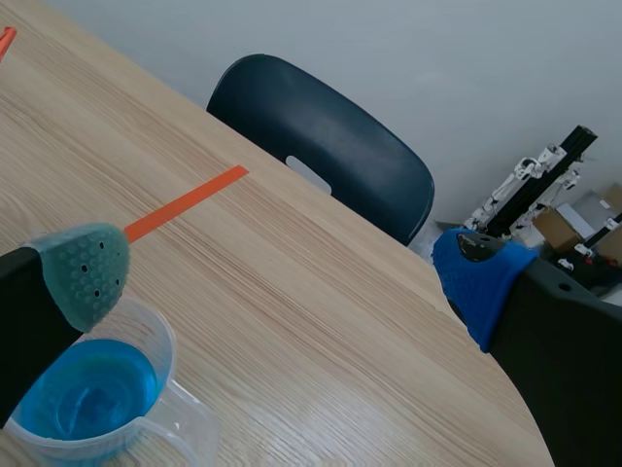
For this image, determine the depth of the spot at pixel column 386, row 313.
Roughly 0.460 metres
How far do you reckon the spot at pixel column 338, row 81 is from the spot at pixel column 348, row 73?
Roughly 0.040 metres
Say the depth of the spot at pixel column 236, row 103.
Roughly 0.685 metres
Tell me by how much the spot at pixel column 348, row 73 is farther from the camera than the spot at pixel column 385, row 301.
Roughly 0.773 metres
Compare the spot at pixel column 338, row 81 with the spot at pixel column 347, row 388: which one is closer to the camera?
The spot at pixel column 347, row 388
